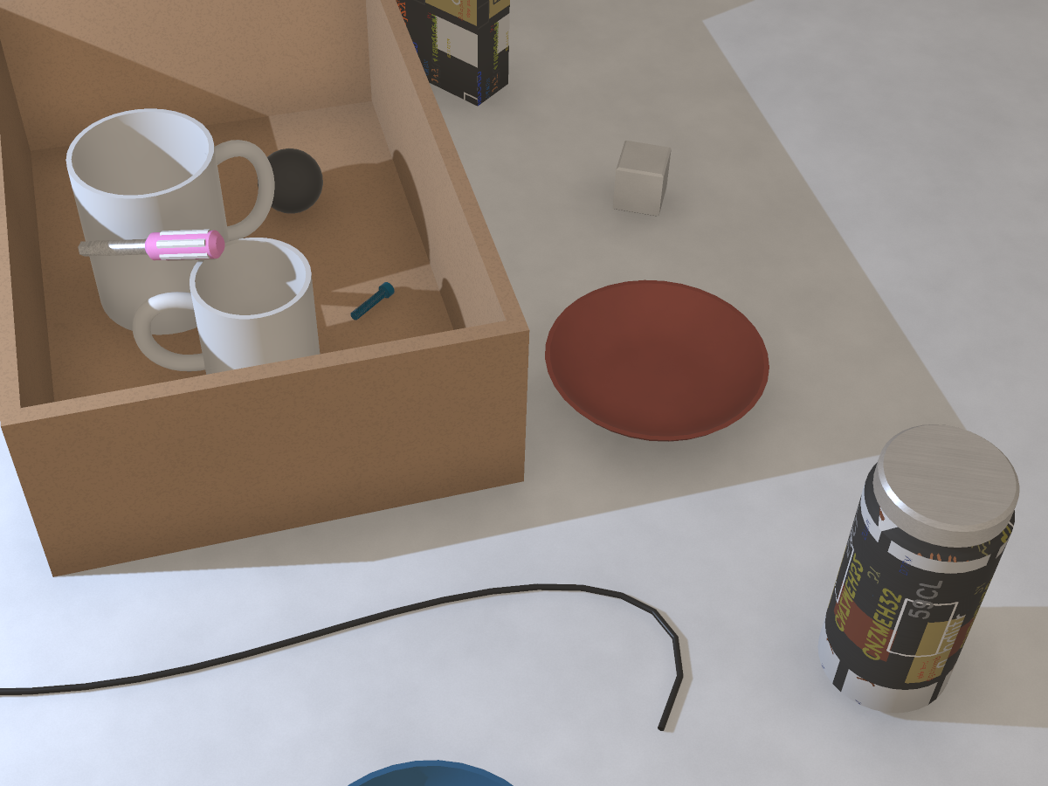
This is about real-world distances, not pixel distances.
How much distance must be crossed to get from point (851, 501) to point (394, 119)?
1.302ft

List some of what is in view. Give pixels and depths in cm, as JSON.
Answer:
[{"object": "jar", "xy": [917, 566], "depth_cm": 65.8}]

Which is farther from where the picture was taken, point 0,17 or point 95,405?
point 0,17

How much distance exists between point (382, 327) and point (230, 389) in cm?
20.5

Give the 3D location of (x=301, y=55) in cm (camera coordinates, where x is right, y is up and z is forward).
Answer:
(-15.5, 23.5, 103.9)

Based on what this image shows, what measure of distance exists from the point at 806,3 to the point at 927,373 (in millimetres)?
409

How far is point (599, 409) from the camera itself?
876 millimetres

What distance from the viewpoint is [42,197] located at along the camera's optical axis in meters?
1.000

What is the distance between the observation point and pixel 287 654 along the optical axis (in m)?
0.763

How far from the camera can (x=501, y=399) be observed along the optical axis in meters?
0.790

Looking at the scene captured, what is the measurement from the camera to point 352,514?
82.4 cm

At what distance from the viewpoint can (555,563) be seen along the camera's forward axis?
2.646 ft

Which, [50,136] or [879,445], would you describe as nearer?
[879,445]

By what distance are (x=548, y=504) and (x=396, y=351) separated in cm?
14.4

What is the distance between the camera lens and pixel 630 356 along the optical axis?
91.0 cm

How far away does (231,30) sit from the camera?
1010 mm

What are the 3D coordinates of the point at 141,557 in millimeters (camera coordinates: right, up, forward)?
(-205, -88, 801)

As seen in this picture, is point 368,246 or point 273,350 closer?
point 273,350
